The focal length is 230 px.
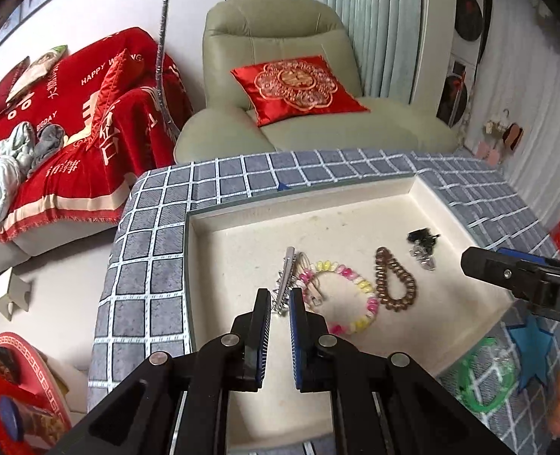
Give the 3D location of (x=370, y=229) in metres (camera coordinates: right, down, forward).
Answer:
(0.099, 0.002, 0.243)

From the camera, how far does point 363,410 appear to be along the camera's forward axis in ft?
0.140

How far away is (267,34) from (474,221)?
111.1 cm

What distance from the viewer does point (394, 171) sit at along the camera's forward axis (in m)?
0.334

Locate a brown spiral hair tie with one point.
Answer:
(394,285)

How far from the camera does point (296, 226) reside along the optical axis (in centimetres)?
24.6

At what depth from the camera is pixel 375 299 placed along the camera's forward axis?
0.591ft

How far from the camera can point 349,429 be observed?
0.037m

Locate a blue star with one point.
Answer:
[532,349]

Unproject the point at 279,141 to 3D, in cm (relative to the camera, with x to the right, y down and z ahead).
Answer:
(-0.2, -23.3, 60.6)

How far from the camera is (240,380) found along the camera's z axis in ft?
0.200

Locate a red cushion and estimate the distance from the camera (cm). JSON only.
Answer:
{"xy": [297, 87], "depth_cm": 72.2}

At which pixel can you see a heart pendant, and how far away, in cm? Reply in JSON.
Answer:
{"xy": [424, 259], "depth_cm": 20.9}

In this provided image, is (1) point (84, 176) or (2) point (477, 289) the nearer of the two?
(2) point (477, 289)

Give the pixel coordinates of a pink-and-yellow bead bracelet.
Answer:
[348,298]

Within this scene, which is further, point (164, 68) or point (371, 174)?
point (164, 68)

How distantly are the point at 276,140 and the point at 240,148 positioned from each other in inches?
5.30

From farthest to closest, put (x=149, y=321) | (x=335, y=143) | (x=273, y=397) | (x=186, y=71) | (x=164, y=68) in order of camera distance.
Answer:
(x=186, y=71), (x=164, y=68), (x=335, y=143), (x=149, y=321), (x=273, y=397)

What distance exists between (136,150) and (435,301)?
793 millimetres

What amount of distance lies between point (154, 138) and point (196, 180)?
45.1 centimetres

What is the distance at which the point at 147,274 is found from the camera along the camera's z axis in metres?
0.204

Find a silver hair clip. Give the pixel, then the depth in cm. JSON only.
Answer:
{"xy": [288, 276], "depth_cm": 19.3}

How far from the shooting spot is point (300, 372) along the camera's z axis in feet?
0.214
